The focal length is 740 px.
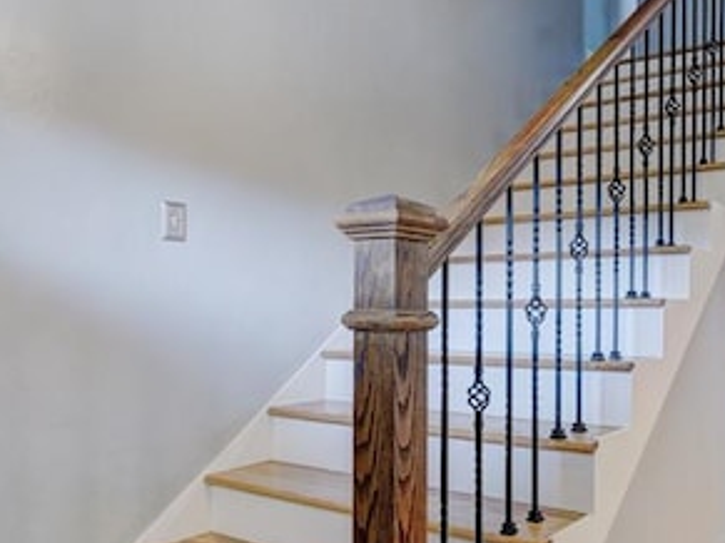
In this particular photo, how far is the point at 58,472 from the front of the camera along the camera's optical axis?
203 centimetres

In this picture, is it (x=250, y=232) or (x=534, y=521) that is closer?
(x=534, y=521)

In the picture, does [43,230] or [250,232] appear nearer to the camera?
[43,230]

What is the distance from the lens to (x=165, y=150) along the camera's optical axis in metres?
2.31

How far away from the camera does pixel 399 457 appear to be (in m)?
1.29

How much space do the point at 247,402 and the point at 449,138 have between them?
1.52m

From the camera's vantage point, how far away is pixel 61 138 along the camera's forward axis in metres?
2.09

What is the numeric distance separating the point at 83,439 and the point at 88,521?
0.22 m

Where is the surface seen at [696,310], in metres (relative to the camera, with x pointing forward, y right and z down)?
(2.32, 1.10, 0.13)

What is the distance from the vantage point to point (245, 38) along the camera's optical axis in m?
2.55

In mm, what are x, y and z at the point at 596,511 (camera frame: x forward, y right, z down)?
(1713, 572, 586)

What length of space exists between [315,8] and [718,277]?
174 centimetres

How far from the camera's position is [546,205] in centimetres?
322

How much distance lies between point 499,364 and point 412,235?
3.24 ft

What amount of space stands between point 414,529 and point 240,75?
170 centimetres

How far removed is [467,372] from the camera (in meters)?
2.36

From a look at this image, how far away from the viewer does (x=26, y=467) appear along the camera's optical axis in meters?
1.97

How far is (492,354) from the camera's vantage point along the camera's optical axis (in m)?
2.38

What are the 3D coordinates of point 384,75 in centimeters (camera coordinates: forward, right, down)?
(303, 11, -77)

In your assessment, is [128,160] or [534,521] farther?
[128,160]

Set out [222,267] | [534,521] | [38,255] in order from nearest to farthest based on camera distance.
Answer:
1. [534,521]
2. [38,255]
3. [222,267]

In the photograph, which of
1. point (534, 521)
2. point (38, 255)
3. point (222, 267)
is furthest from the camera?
point (222, 267)

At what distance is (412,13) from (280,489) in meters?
2.02
